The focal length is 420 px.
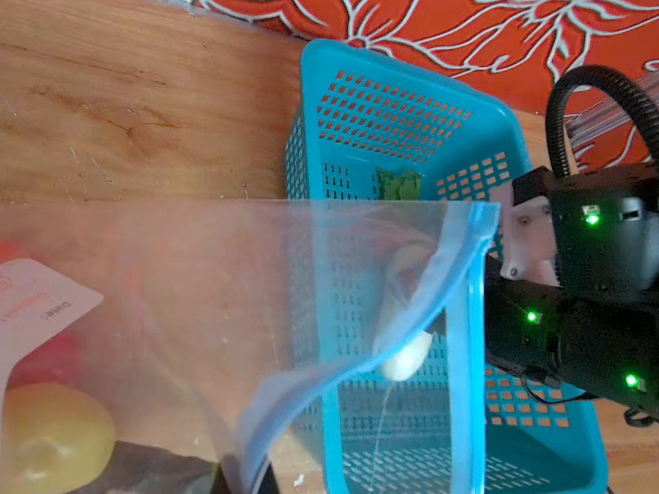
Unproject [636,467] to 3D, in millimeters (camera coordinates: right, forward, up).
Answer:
(355, 598, -246)

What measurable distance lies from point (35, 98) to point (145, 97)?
0.10 meters

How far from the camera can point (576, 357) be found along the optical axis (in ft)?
0.93

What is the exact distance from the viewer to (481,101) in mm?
472

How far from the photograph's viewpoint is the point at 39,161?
30.6 cm

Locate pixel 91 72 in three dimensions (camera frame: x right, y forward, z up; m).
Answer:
(-0.221, 0.352, 0.153)

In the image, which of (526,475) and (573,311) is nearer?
(573,311)

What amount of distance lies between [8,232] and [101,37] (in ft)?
0.67

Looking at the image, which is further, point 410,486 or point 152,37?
point 152,37

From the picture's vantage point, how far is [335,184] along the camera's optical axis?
0.47m

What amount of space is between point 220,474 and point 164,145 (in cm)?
34.6

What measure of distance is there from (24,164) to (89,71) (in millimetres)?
108

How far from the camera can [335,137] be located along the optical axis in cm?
46.4

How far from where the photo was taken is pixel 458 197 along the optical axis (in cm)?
52.0

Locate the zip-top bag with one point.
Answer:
(182, 277)

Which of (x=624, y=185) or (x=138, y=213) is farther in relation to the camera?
(x=138, y=213)

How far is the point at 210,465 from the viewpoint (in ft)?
0.94

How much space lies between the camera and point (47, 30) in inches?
13.36
